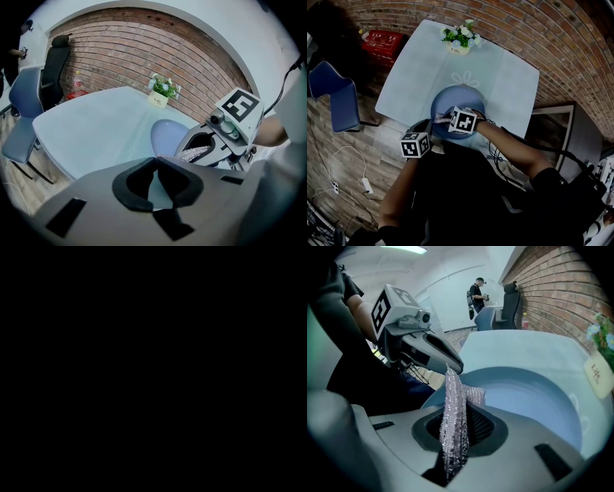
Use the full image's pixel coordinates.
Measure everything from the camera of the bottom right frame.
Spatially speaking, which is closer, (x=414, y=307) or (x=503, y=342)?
(x=414, y=307)

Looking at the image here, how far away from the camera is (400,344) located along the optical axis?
0.088 metres

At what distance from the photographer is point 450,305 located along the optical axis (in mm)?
2280

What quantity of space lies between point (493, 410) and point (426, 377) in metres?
1.655

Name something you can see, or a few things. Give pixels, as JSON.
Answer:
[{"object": "plate", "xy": [532, 395]}, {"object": "sparkly silver scrubber", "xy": [454, 405]}, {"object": "person", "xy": [477, 294]}]

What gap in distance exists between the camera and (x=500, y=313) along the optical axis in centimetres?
134.8

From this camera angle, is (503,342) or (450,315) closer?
(503,342)

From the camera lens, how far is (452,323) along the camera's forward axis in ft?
9.193

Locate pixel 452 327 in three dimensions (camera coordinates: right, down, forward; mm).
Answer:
(-385, -1754, 2937)

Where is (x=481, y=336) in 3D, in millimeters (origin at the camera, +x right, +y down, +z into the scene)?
(83, -128, 286)

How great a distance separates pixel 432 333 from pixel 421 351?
2.91 inches

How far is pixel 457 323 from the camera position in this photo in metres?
2.755

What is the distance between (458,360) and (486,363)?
0.082 meters

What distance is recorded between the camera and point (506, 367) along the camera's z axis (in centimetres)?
10.9

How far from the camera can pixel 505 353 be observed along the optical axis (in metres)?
0.180

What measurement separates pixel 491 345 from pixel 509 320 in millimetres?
1031

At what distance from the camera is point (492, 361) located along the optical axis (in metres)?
0.173

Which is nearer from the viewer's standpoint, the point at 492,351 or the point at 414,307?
the point at 414,307
